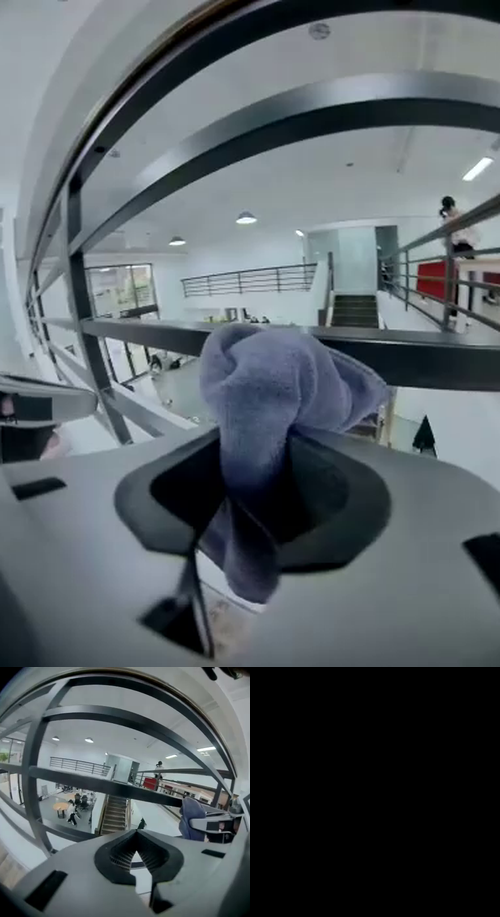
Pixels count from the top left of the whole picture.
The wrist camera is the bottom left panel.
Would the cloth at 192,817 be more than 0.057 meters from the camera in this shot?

yes

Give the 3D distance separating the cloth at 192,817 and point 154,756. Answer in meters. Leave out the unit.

7.024

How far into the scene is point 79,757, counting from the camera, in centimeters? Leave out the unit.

570.7

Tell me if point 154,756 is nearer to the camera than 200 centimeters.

no

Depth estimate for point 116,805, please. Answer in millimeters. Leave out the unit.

4661

